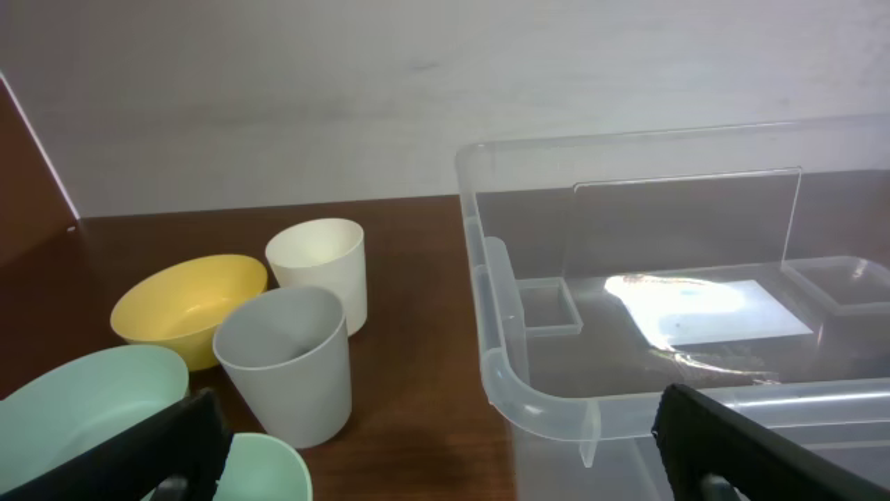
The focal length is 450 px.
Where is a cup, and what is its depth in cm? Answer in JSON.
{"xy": [316, 251], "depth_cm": 37.8}
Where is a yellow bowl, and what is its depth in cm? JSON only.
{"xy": [171, 311], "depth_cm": 40.0}
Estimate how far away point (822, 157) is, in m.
0.368
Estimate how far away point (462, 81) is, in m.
0.558
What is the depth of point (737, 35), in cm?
52.9
